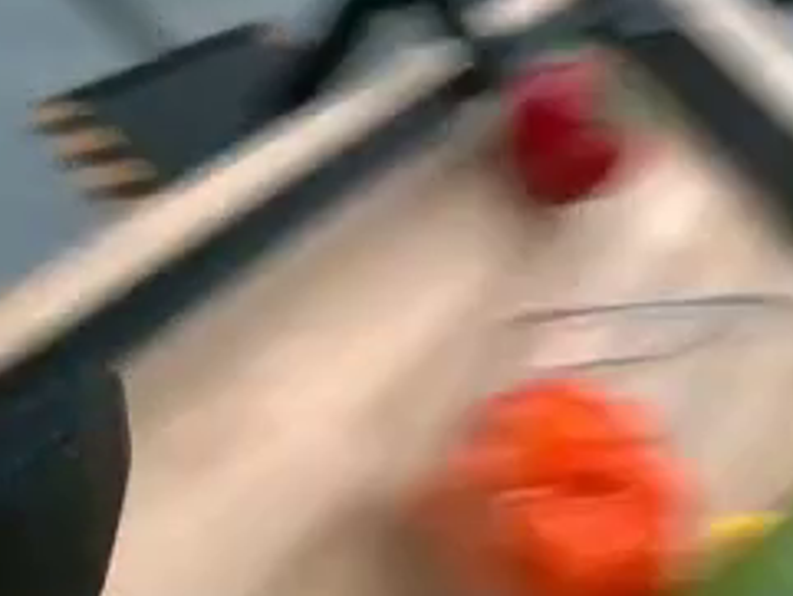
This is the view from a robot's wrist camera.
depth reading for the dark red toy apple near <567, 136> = 485 mm.
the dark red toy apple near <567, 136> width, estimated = 47 mm.
